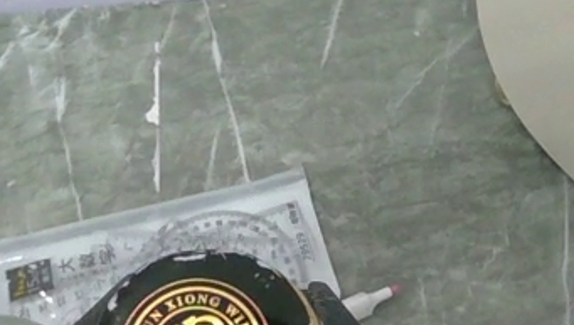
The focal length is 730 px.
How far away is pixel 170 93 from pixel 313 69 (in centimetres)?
8.9

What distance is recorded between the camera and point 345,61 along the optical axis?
0.461m

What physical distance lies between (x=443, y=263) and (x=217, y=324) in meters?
0.303

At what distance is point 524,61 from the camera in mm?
381

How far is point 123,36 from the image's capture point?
0.471 meters

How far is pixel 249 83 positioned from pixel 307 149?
0.058m

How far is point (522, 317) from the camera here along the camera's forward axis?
1.235 ft

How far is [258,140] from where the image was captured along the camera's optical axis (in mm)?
431

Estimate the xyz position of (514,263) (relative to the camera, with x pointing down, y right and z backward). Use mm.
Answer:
(54, 121, -391)

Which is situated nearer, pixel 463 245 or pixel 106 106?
pixel 463 245

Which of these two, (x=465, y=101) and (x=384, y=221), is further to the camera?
(x=465, y=101)

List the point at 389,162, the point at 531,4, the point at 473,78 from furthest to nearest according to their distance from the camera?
the point at 473,78 > the point at 389,162 > the point at 531,4

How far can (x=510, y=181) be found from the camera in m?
0.418

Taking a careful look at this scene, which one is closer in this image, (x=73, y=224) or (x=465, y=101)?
(x=73, y=224)

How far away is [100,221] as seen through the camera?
401 millimetres

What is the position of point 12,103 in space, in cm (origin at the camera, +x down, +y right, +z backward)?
(-3.6, -16.8, -44.3)

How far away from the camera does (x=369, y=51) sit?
0.465 meters

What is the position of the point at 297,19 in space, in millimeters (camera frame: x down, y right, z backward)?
(-91, 6, -478)

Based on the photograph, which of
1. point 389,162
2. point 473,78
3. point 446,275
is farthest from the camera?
point 473,78

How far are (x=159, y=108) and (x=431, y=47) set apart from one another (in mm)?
174

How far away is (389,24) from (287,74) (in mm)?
76

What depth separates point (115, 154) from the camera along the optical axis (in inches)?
16.74

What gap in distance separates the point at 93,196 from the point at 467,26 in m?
0.256
